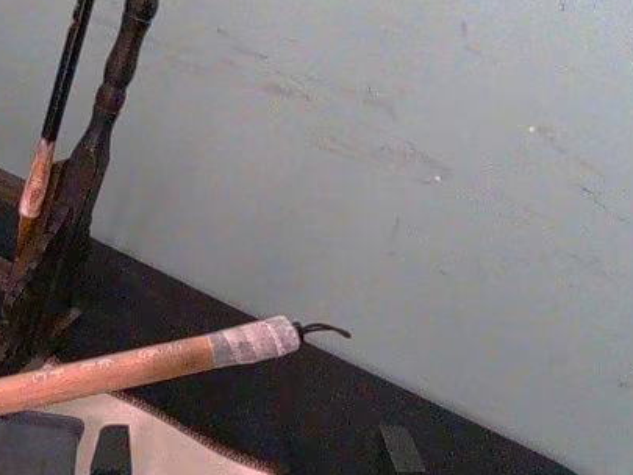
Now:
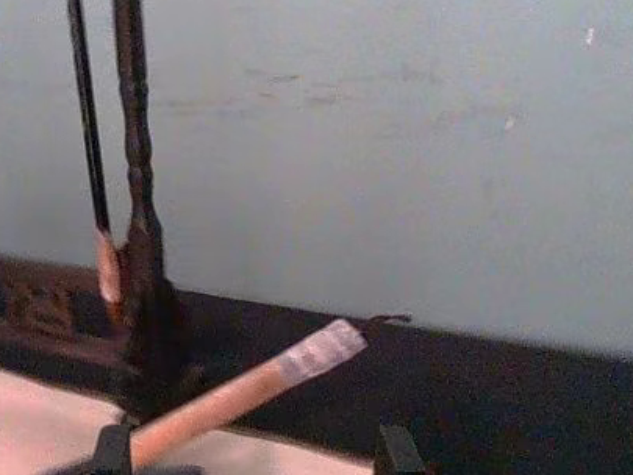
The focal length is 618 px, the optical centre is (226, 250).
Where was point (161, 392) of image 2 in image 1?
[41, 329]
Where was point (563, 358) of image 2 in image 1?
[406, 397]
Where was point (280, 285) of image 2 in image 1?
[170, 252]
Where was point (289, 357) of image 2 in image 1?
[224, 338]
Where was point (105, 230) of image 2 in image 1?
[51, 140]
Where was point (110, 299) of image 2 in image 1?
[25, 214]
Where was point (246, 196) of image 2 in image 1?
[169, 153]
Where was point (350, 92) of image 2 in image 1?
[311, 92]
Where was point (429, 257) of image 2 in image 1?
[322, 271]
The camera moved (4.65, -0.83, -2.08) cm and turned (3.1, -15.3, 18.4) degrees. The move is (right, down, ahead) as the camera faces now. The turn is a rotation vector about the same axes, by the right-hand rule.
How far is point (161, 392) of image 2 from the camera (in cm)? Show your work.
Match in image 1: (41, 329)
Lens distortion: small
With the camera's turn undone = (41, 329) rotated by (-3.1, 15.3, -18.4) degrees = (246, 387)
Disparity in x = 246 - 161 = 85 px
Pixels from centre = 246 - 226 = 20 px
Depth = (focal length * move right - pixels from centre * move ahead) / disparity = (618 * 4.65 - 20 * (-2.08)) / 85 = (2873.7 - (-41.6)) / 85 = 2915.3 / 85 = 34.3 cm
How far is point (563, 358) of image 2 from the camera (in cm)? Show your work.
Match in image 1: (406, 397)
Lens distortion: small
With the camera's turn undone = (406, 397) rotated by (-3.1, 15.3, -18.4) degrees = (658, 352)
Disparity in x = 658 - 563 = 95 px
Pixels from centre = 658 - 226 = 432 px
Depth = (focal length * move right - pixels from centre * move ahead) / disparity = (618 * 4.65 - 432 * (-2.08)) / 95 = (2873.7 - (-898.56)) / 95 = 3772.26 / 95 = 39.7 cm
